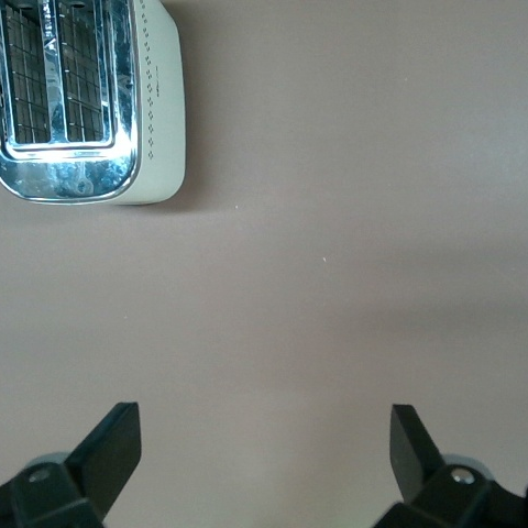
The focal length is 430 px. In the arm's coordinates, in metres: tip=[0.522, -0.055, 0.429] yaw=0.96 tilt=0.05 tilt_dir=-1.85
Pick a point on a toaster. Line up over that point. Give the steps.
Toaster: pixel (81, 76)
Where the gripper would land: (299, 281)
Error right in the image ≈ -0.211 m
Error up in the image ≈ 0.231 m
Image right, in the arm's axes = (cos(yaw), sin(yaw)) = (cos(0.96), sin(0.96)) = (0.574, 0.819)
Image up, in the arm's axes = (-sin(yaw), cos(yaw)) = (-0.819, 0.574)
Move = error right × image right + error up × image up = -0.211 × (0.574, 0.819) + 0.231 × (-0.819, 0.574) = (-0.310, -0.040) m
Goal = tip + move = (0.522, -0.055) + (-0.310, -0.040) = (0.212, -0.095) m
Length of the move = √((-0.310)² + (-0.040)²) = 0.313 m
Lined up to begin with (within 0.02 m)? 0.313 ≥ 0.02, so no
